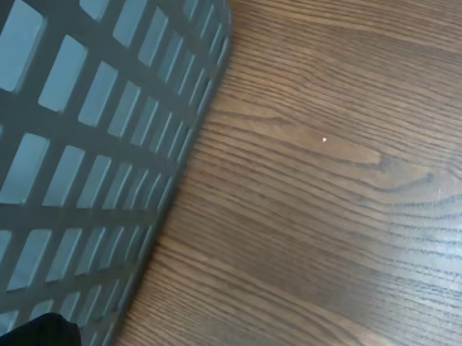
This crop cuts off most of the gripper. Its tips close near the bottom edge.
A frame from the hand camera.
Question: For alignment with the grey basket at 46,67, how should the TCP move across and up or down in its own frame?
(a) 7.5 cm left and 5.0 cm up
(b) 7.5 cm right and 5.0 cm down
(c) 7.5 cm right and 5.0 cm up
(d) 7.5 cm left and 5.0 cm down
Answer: a

